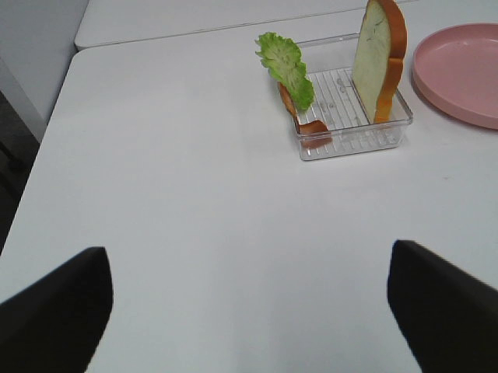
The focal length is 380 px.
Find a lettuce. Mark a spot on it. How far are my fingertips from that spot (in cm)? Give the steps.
Where the fingertips would meet: at (247, 270), depth ≈ 12.1 cm
Lettuce: at (281, 54), depth ≈ 53.0 cm
Forward = object depth - fingertip depth = 53.0 - 12.1 = 40.9 cm
Right of the fingertips ≈ 4.6 cm
Down from the fingertips ≈ -19.1 cm
Distance = √(forward² + right² + down²) = √(40.9² + 4.6² + (-19.1)²) = 45.4 cm
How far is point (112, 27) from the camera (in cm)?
73.4
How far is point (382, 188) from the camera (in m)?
0.43
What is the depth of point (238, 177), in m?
0.46
